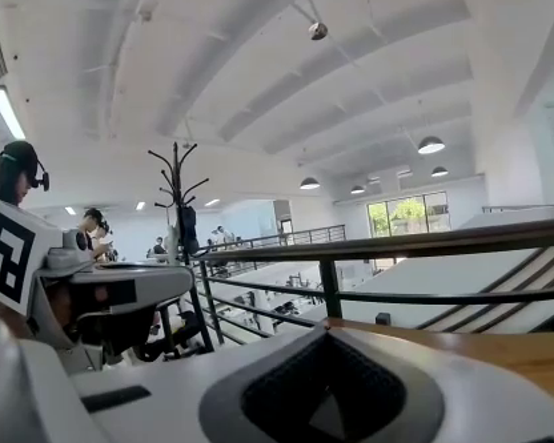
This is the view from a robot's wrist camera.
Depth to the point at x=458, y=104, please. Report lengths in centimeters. About 334.0 cm
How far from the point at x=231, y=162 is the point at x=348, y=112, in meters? About 3.625 m
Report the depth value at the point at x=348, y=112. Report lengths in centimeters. About 447.9 cm
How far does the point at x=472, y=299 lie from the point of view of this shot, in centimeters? About 46.1 cm
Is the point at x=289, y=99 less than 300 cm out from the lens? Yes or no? No
